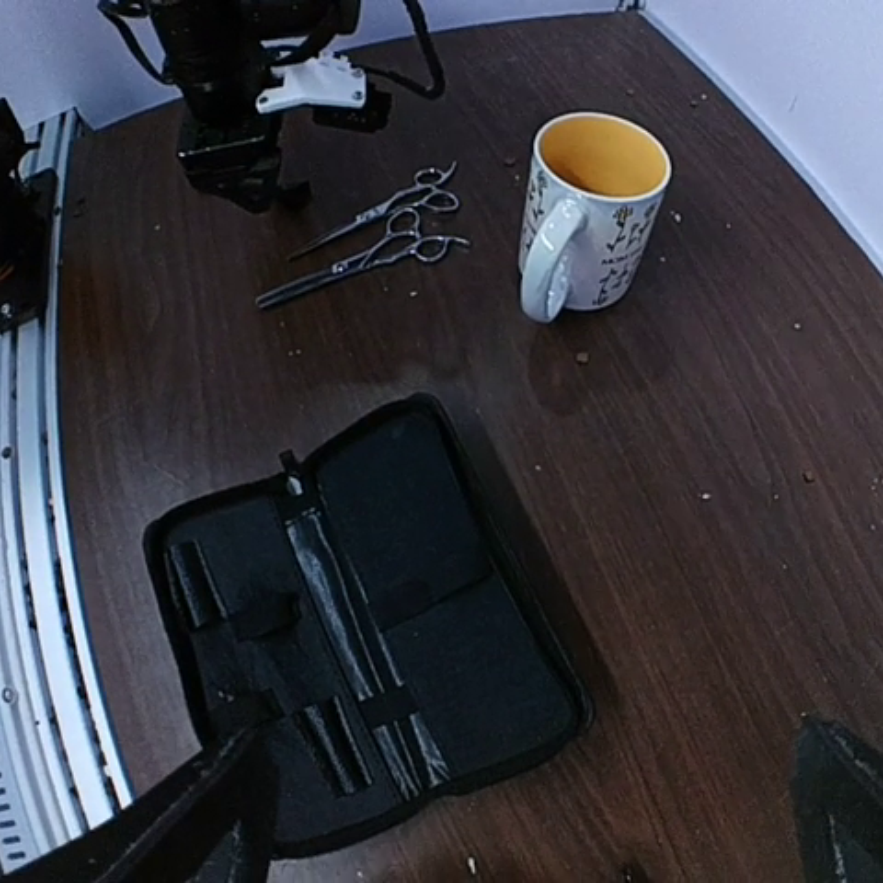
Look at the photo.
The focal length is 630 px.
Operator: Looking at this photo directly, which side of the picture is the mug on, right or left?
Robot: right
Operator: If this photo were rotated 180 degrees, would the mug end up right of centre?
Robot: no
